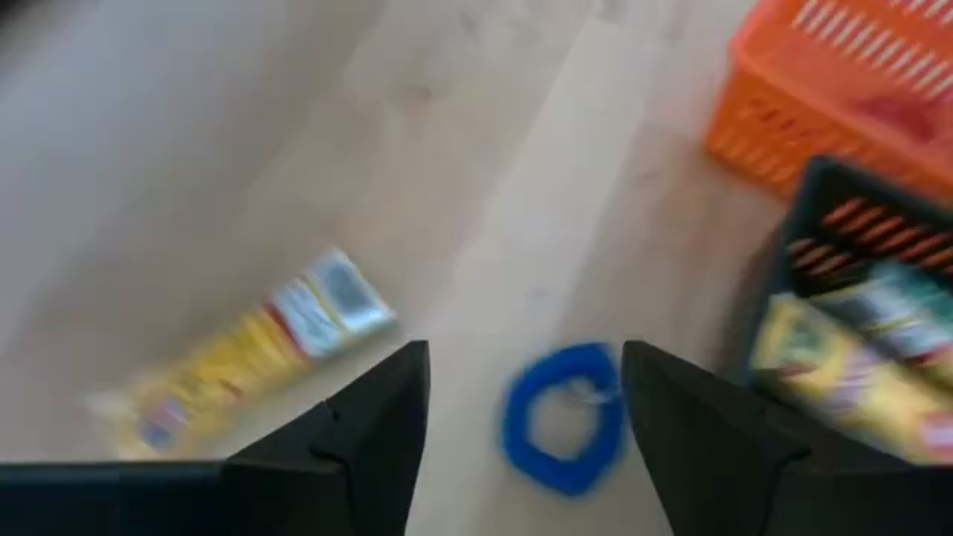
Operator: How do I reposition the tool tip sideways and up or down so it's aimed at the yellow-gold pack in millimeters?
Robot: Left by 96 mm; down by 36 mm.
Operator: Is the gripper going to be short of the yellow-gold pack even after moving 30 mm in the direction it points? Return a boolean.
Robot: True
